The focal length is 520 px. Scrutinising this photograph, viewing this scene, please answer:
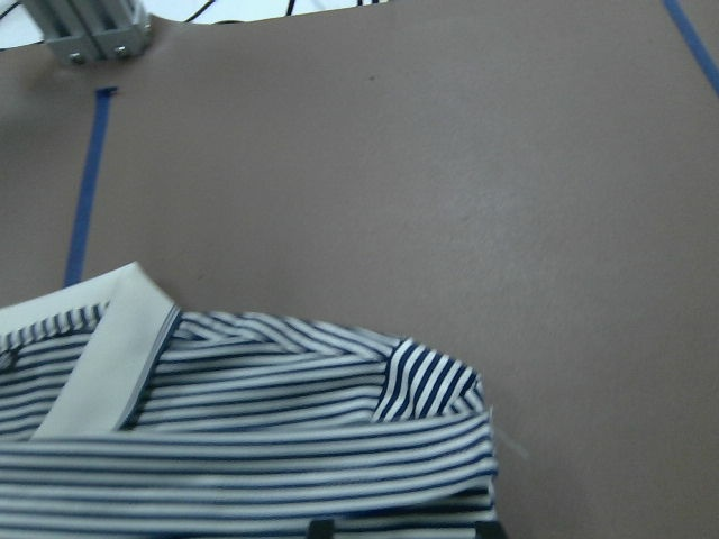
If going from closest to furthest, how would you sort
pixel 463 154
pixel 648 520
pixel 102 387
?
pixel 648 520 < pixel 102 387 < pixel 463 154

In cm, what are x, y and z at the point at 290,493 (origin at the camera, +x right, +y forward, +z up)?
(-3.0, 22.4, -9.8)

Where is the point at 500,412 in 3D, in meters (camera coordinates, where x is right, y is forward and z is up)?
(0.065, 0.241, -0.067)

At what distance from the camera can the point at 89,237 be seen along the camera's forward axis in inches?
12.04

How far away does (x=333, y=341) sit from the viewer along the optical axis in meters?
0.259

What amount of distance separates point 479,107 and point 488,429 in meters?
0.205

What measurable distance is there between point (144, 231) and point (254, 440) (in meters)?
0.144

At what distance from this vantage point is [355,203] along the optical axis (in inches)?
11.93

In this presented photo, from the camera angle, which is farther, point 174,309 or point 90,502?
point 174,309

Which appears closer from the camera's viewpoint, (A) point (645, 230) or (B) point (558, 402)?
(B) point (558, 402)

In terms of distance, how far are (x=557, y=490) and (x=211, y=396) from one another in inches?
6.47

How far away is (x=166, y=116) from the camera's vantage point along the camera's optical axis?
13.72 inches

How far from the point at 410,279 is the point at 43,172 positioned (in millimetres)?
246

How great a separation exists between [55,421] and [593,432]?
25.3cm

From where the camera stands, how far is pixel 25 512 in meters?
0.229

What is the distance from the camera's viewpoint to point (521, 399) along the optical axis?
0.244 m

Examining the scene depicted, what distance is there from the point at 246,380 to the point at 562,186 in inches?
8.05

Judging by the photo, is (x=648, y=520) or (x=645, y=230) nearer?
(x=648, y=520)

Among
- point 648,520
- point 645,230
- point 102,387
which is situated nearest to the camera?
point 648,520

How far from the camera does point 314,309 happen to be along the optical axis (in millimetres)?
273

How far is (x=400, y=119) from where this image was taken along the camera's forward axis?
0.332 metres

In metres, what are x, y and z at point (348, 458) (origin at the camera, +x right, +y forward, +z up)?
(-0.005, 0.229, -0.084)

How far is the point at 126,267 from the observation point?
287 mm
